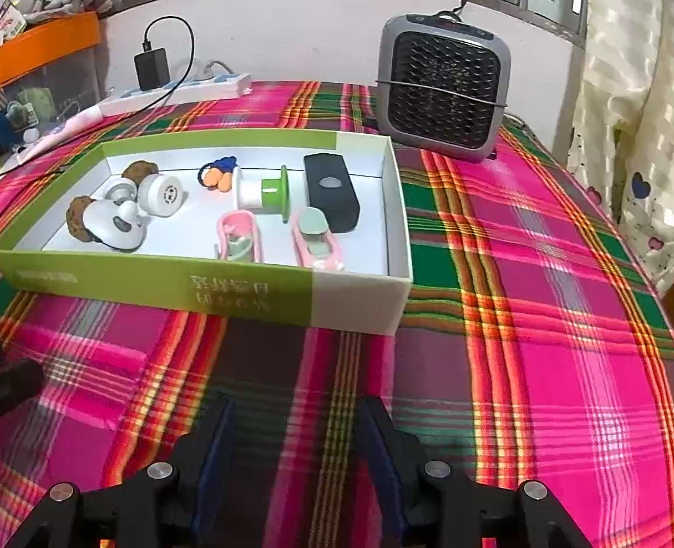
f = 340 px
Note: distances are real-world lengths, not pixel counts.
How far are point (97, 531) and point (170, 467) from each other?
About 27mm.
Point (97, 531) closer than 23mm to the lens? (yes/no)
No.
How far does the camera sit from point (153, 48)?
About 484mm.
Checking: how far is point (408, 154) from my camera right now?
About 292mm.
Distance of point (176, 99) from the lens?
About 412mm.
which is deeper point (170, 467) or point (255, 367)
Point (255, 367).
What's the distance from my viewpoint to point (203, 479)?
About 66mm.
